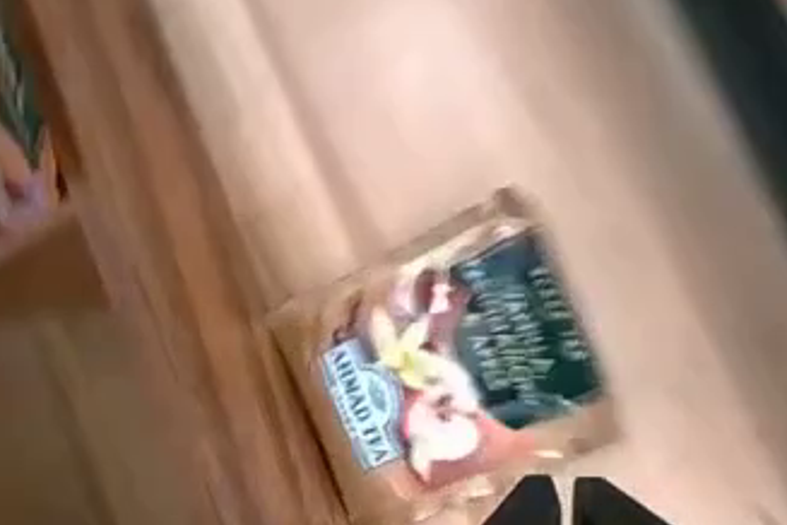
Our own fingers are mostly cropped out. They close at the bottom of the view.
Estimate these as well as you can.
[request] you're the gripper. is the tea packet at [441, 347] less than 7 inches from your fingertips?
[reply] Yep.
